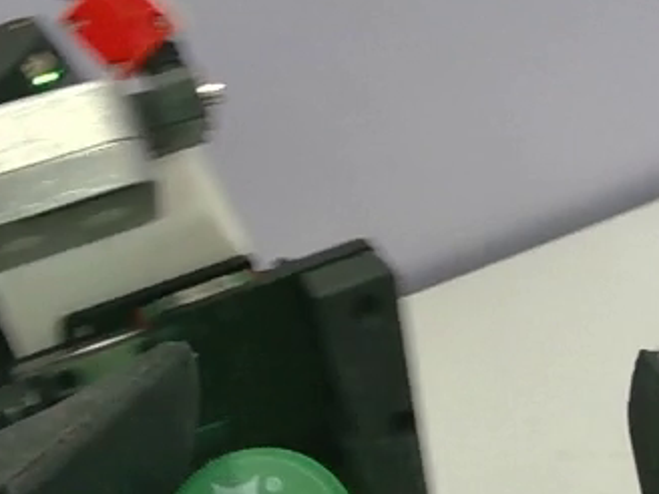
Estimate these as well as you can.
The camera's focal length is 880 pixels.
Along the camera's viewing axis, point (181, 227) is 21.9 cm out.
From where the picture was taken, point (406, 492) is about 22.2 cm away.
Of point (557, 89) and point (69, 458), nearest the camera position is point (69, 458).
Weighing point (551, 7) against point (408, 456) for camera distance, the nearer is point (408, 456).
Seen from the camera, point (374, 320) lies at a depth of 22.2 cm.
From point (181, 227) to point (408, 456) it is 8.2 cm.
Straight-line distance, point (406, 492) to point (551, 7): 57.0 cm.
